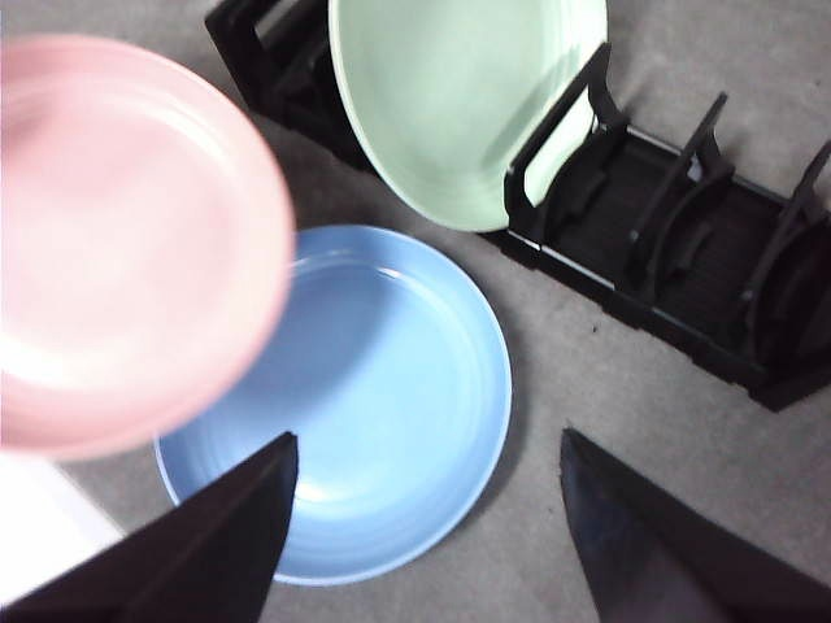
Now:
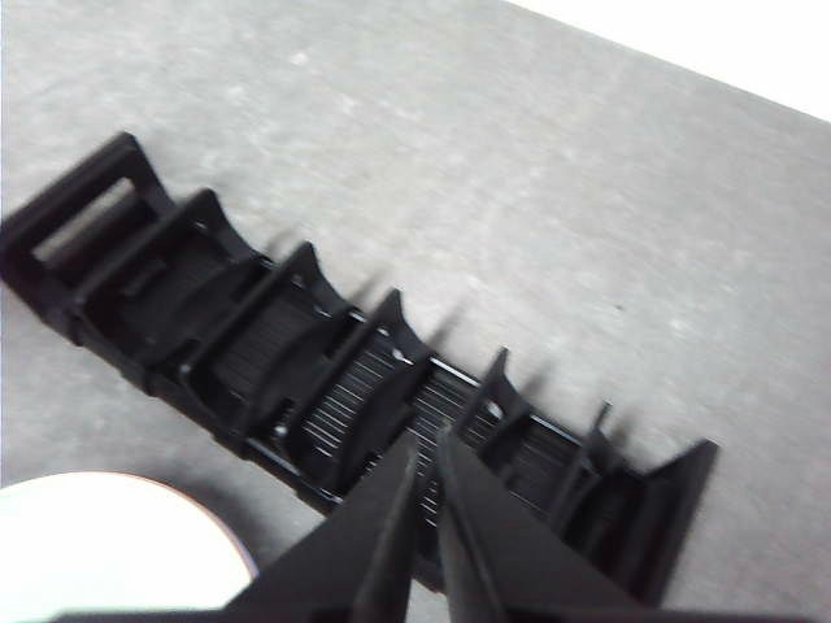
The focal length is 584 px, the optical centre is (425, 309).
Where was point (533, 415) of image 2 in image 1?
[734, 178]
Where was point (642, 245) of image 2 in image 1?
out of view
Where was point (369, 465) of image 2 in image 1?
[569, 225]
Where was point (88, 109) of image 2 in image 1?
out of view
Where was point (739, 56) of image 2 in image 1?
out of view
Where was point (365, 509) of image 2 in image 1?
on the gripper
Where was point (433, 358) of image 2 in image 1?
[628, 127]
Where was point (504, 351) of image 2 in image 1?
[722, 99]
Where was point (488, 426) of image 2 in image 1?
[687, 188]
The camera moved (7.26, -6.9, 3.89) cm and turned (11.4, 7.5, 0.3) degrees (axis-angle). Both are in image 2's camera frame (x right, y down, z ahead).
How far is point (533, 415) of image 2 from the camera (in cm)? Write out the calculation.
In image 1: (734, 178)
Lens distortion: small
Corrected for the turn = (734, 178) rotated by (-11.4, -7.5, -0.3) degrees = (636, 299)
Disparity in y = 299 - 415 = -116 px
Pixels from centre = 299 - 309 = -10 px
Depth = (focal length * move down - pixels from centre * move ahead) / disparity = (584 * (-6.9) - (-10) * 3.89) / (-116) = (-4029.6 - (-38.9)) / (-116) = -3990.7 / (-116) = 34.4 cm
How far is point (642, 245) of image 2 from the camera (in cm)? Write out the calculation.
In image 1: out of view, so can't triangulate
Depth by eye ~ 44.0 cm
